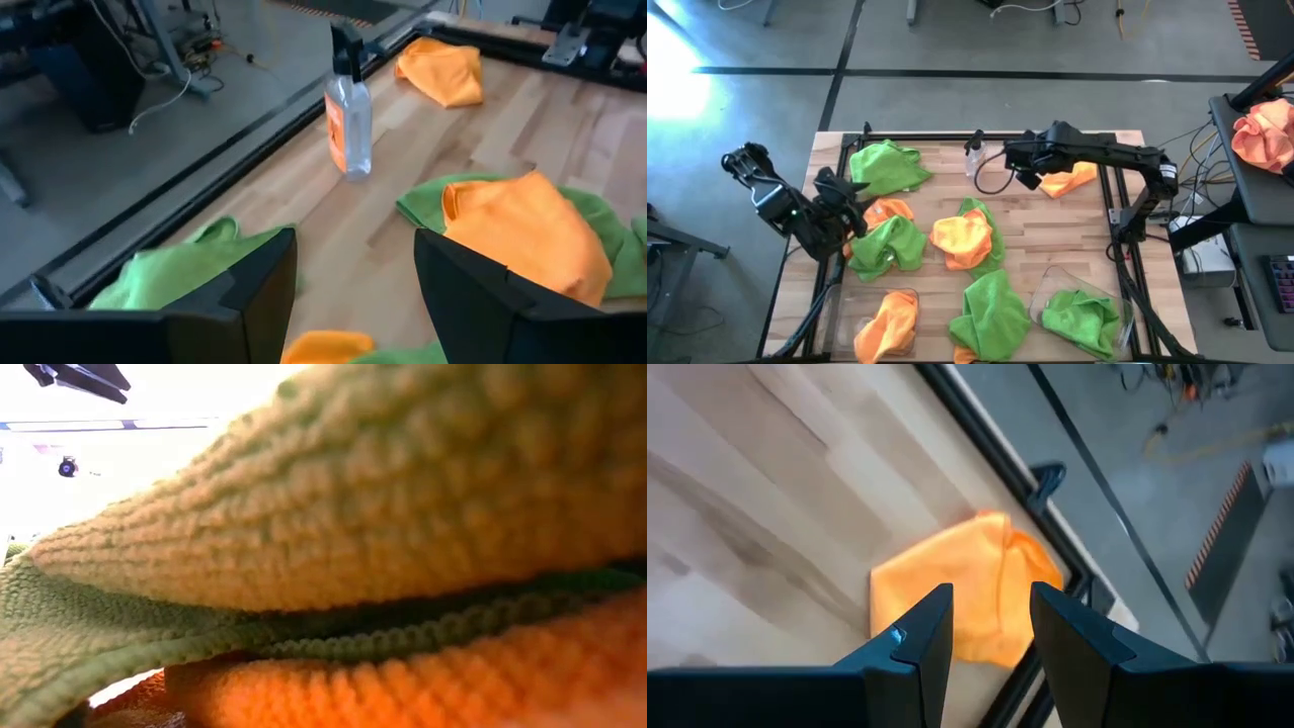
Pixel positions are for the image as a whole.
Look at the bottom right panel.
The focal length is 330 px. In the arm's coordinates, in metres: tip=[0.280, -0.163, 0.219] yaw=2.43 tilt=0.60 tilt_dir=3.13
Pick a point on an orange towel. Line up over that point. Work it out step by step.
Orange towel: pixel (961, 591)
Going straight down, the gripper lands at: (864, 564)
Error right in the image ≈ 0.093 m
Error up in the image ≈ -0.028 m
Image right, in the arm's axes = (cos(yaw), sin(yaw)) = (cos(2.43), sin(2.43)) = (-0.757, 0.653)
Image up, in the arm's axes = (-sin(yaw), cos(yaw)) = (-0.653, -0.757)
Move = error right * image right + error up * image up = 0.093 * (-0.757, 0.653) + (-0.028) * (-0.653, -0.757) = (-0.052, 0.082) m
Goal = tip + move = (0.280, -0.163) + (-0.052, 0.082) = (0.228, -0.081) m
Length of the move = sqrt((-0.052)^2 + 0.082^2) = 0.097 m
Lined up before moving (within 0.02 m)? 0.097 >= 0.02, so no
